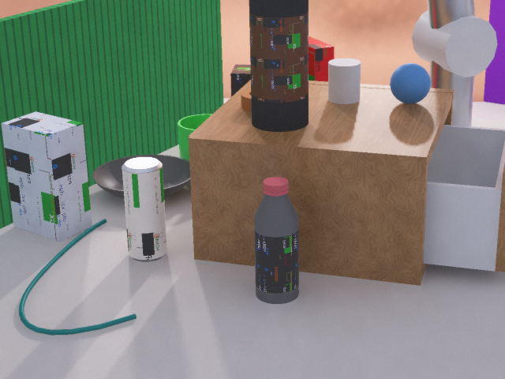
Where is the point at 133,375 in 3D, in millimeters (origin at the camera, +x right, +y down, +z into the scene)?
(-129, 202, 1075)

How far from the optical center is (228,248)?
1.317m

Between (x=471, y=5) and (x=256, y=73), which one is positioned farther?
(x=471, y=5)

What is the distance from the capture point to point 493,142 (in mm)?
1427

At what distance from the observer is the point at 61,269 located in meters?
1.318

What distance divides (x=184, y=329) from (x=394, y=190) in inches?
12.13

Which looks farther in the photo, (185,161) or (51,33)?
(51,33)

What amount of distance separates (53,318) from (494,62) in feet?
11.958

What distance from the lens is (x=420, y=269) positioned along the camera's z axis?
1246 millimetres

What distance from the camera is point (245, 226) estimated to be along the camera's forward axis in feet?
4.257

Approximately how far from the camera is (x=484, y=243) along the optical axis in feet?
4.064

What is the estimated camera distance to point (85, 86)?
1.837 metres

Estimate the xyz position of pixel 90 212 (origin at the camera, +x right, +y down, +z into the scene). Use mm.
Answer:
(-236, 34, 1438)

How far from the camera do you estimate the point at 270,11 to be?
123.4 centimetres

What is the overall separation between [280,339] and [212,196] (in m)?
0.243

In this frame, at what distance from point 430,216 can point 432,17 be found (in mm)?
471

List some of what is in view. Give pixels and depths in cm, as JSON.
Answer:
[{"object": "cylinder", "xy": [344, 80], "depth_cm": 138.6}]

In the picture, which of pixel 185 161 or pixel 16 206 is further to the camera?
pixel 185 161
